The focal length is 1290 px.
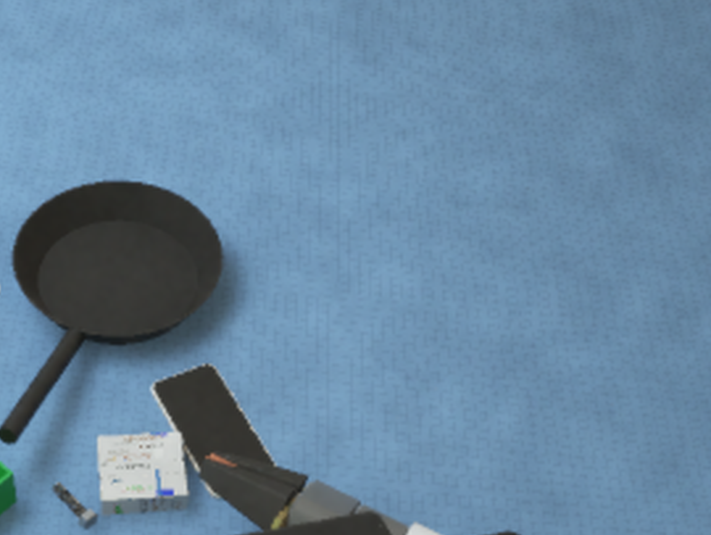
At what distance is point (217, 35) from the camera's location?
5.930ft

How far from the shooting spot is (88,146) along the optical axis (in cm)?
162.8

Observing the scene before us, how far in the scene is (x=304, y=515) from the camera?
1160mm

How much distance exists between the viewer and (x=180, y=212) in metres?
1.528

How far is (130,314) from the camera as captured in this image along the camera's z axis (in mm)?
1448

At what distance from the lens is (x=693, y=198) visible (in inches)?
67.01

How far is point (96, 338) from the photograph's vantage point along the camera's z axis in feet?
4.569
